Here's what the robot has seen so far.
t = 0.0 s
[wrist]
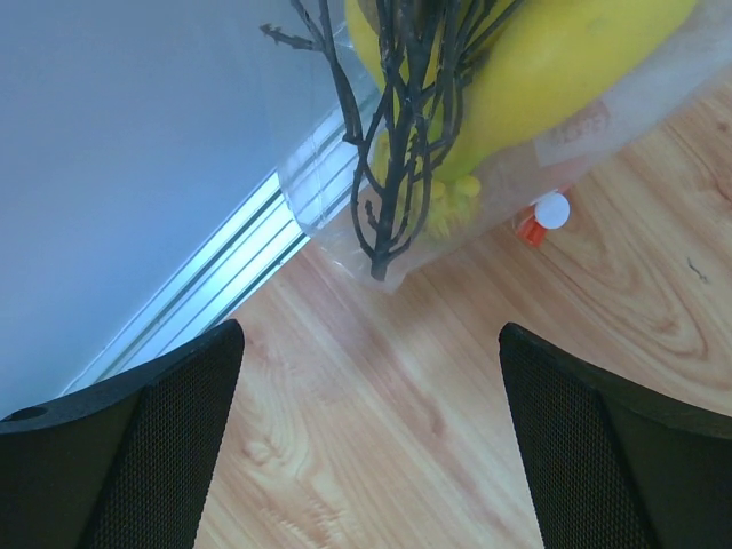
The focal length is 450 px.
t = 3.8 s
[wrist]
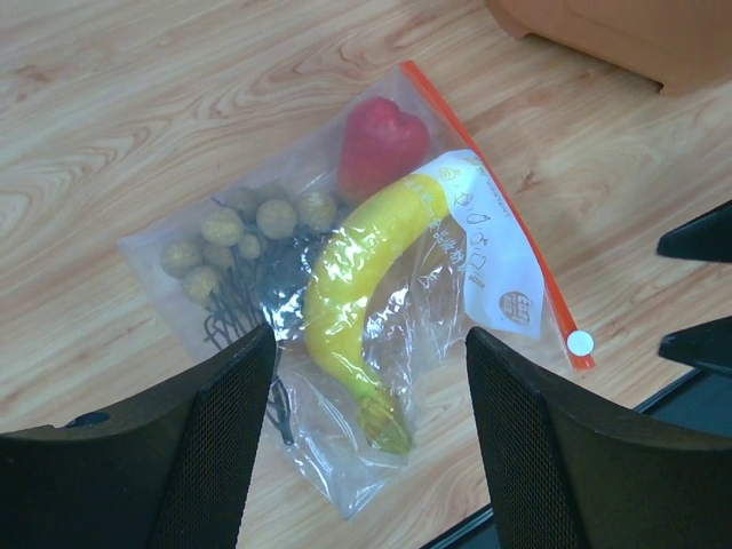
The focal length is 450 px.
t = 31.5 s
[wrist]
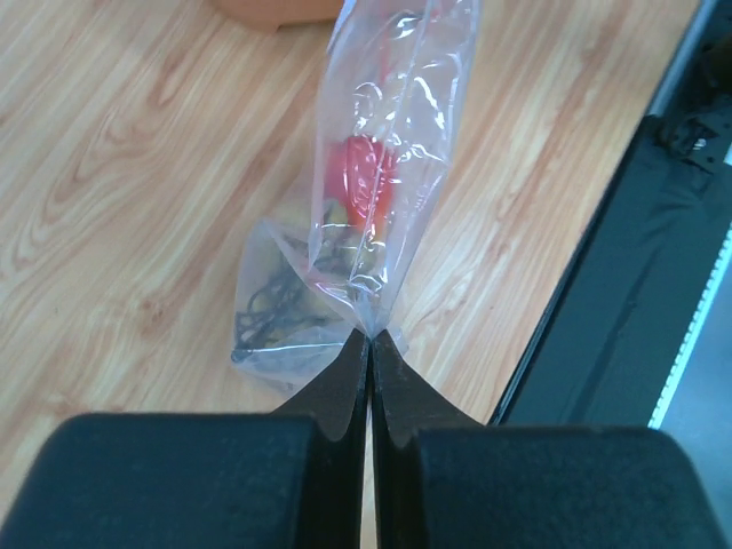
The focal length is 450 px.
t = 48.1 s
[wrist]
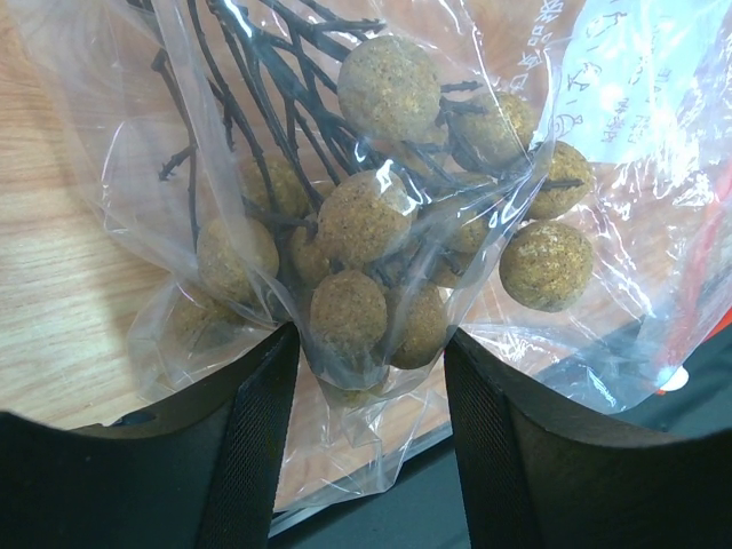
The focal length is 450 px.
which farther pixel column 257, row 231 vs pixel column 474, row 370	pixel column 257, row 231
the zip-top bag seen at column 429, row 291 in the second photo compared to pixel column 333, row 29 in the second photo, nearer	the zip-top bag seen at column 429, row 291 in the second photo
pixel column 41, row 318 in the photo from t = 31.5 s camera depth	321 millimeters
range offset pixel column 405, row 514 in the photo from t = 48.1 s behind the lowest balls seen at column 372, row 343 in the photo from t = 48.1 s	68 millimeters
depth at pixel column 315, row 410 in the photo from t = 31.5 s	80 millimeters
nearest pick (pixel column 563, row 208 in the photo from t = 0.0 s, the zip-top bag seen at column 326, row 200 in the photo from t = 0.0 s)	pixel column 563, row 208 in the photo from t = 0.0 s
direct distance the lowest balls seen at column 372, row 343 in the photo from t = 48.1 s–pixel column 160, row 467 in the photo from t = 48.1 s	70 millimeters
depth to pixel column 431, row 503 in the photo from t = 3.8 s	337 millimeters
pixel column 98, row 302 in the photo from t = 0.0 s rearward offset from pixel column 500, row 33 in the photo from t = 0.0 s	118 millimeters
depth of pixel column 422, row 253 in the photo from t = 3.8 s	257 millimeters
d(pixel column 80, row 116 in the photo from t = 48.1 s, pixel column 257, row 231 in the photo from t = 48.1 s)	64 millimeters
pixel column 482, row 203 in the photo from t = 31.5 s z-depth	381 millimeters
